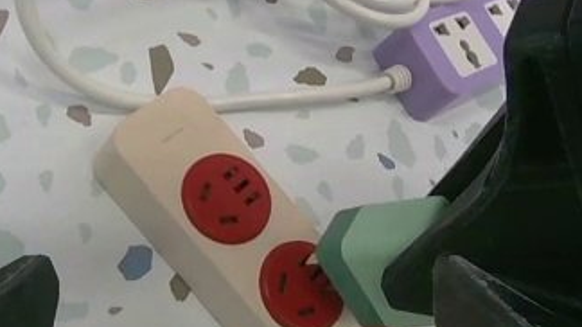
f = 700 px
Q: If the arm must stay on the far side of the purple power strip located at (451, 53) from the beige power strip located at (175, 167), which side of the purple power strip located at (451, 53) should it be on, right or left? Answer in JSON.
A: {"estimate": "right"}
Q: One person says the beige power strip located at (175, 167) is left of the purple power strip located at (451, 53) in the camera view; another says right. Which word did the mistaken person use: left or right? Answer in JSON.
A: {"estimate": "right"}
